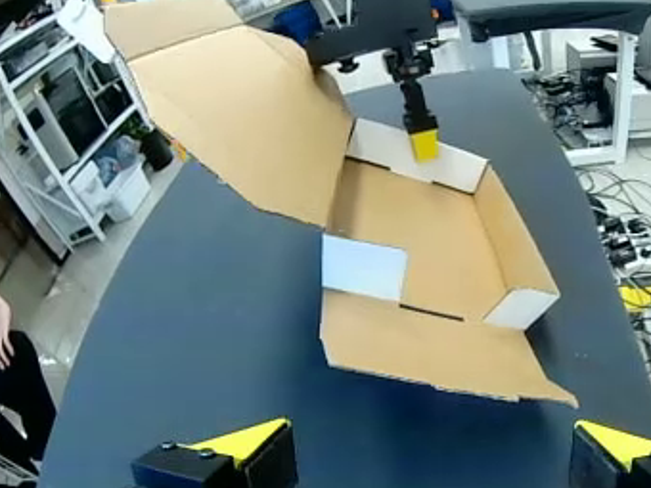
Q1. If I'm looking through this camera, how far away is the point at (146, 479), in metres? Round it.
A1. 0.07 m.

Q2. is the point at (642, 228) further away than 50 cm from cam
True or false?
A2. True.

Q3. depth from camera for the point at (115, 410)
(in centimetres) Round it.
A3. 40 cm.

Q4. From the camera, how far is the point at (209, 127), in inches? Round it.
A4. 7 in.

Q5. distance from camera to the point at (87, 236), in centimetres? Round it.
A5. 290 cm.

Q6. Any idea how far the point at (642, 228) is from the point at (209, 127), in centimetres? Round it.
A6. 144 cm.

